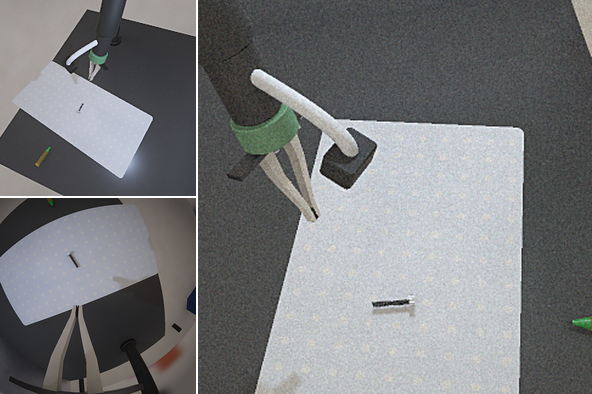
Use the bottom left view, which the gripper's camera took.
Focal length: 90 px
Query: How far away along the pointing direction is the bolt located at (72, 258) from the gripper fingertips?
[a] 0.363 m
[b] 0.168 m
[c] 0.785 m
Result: [b]
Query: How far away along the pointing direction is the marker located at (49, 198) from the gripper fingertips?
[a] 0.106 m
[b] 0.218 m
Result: [b]
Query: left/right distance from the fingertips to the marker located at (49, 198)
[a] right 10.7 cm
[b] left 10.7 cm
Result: [b]
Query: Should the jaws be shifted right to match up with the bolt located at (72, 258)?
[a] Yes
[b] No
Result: [b]
